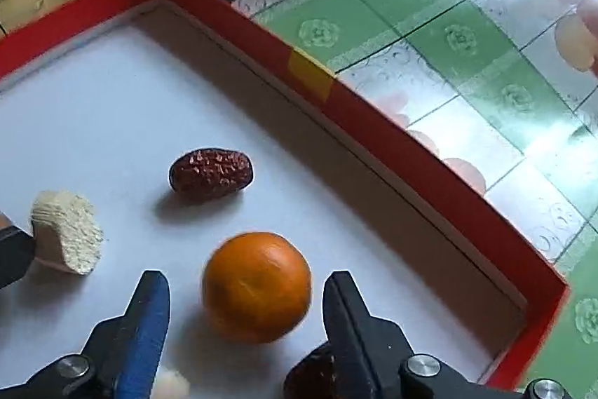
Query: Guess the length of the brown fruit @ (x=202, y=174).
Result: approximately 3.1 cm
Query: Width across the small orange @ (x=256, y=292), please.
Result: approximately 3.1 cm
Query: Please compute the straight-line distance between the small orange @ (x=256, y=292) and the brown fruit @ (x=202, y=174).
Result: approximately 5.7 cm
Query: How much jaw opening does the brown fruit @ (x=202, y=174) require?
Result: approximately 1.9 cm
